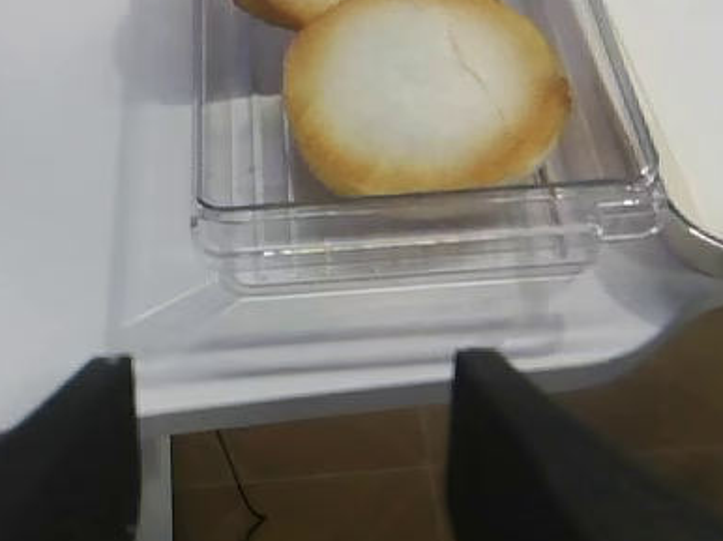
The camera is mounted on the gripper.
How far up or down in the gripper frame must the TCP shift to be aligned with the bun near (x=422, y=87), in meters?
0.007m up

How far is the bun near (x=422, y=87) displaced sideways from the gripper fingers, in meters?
0.048m right

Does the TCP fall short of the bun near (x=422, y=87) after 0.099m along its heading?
yes

